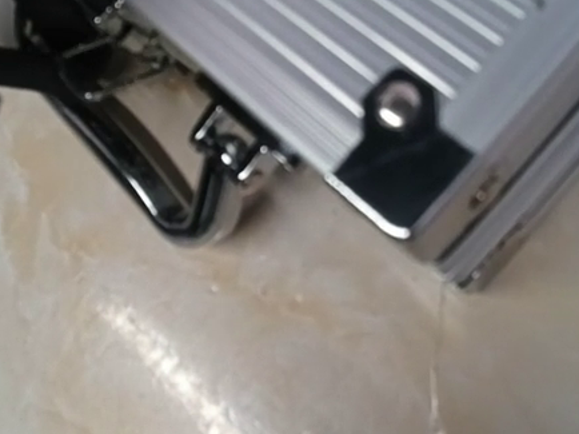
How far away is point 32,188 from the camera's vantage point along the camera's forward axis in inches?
7.94

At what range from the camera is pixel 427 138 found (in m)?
0.091

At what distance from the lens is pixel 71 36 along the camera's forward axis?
0.574 feet

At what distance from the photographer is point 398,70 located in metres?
0.093

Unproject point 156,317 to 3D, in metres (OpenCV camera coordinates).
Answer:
(-0.035, 0.026, 0.174)

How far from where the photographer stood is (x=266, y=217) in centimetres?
16.8

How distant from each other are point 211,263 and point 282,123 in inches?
3.09

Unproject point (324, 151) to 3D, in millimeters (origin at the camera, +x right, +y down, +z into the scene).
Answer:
(5, -9, 96)

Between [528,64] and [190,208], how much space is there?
0.310 feet

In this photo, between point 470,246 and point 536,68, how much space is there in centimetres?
3.5

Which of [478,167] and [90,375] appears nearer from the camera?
[478,167]

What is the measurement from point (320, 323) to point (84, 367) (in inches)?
2.74

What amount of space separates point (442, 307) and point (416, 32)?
0.072 meters

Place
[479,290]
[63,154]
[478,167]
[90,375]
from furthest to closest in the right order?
[63,154] > [90,375] > [479,290] > [478,167]

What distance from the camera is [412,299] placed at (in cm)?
15.0

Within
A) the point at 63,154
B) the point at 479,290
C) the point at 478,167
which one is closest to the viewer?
the point at 478,167

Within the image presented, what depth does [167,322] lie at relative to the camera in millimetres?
173

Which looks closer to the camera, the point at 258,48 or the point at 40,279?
the point at 258,48

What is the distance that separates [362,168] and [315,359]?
0.242 feet

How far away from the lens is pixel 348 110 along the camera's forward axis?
0.095 metres

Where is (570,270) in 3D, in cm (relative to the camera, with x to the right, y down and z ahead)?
(5.9, 1.1, 13.8)

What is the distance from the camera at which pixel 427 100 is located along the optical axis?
0.299ft

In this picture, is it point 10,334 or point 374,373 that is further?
point 10,334
